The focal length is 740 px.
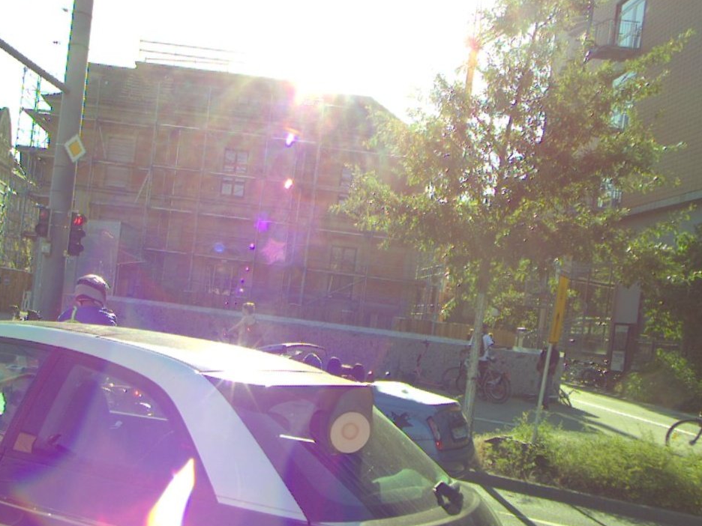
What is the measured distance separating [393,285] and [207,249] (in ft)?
32.4

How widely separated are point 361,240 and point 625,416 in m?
20.7

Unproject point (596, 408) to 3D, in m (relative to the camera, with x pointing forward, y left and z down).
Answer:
(21.36, -6.56, 3.88)

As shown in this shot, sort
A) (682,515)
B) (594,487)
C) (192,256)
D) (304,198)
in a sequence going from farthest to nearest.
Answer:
1. (304,198)
2. (192,256)
3. (594,487)
4. (682,515)

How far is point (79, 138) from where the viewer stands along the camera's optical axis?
548 inches

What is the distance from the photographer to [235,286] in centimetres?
4381

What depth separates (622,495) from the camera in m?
9.34

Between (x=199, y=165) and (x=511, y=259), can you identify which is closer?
(x=511, y=259)

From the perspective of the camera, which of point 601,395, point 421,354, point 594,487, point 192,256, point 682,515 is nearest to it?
point 682,515

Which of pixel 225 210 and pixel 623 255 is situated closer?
pixel 623 255

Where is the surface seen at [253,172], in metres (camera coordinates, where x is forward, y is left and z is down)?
(38.13, 5.10, -4.46)

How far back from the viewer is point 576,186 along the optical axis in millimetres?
10694

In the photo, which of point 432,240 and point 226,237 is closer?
point 432,240

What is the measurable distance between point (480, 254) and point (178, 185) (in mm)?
29660

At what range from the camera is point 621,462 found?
9512 millimetres

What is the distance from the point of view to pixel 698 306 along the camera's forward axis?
1070 inches

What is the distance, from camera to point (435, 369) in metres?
20.9

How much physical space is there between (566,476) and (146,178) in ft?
103

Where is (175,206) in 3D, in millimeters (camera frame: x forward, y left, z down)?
(37366, 9006, -2813)

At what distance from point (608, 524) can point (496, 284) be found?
436cm

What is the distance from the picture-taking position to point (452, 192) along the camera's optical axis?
33.1 ft

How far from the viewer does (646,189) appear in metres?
11.1

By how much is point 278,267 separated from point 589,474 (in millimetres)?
29318
